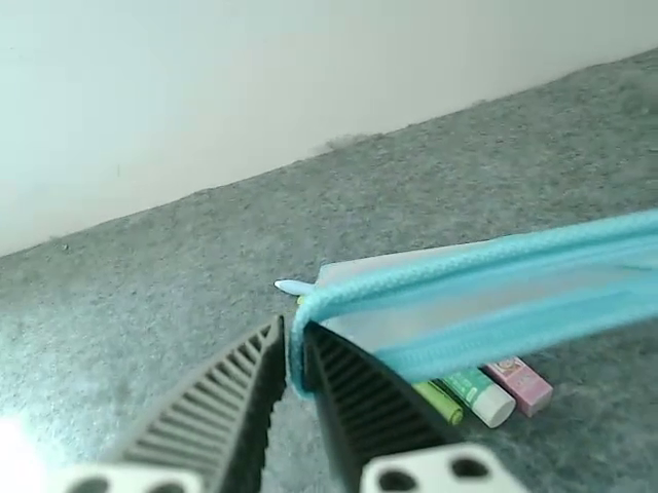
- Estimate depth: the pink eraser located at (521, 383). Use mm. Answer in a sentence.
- It's roughly 234 millimetres from the lens.
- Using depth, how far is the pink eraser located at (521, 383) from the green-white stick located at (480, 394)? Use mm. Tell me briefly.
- Around 22 millimetres.
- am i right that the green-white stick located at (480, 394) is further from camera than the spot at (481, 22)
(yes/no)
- no
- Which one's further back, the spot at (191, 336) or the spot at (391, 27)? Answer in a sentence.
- The spot at (391, 27) is more distant.
